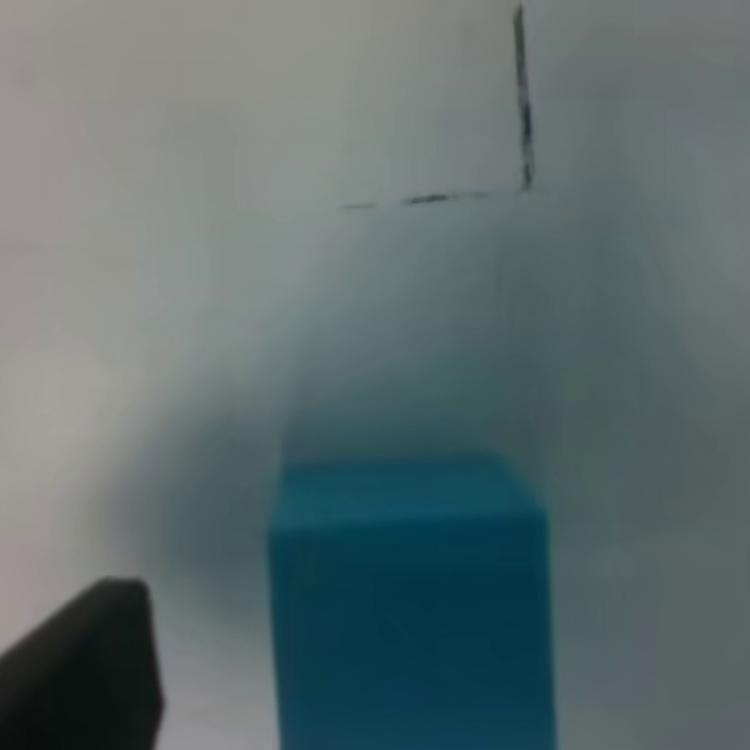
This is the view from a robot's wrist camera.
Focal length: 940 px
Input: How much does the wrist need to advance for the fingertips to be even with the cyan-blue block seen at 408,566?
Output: In the gripper's forward direction, the gap from the tips to the cyan-blue block seen at 408,566 measures 0.8 cm.
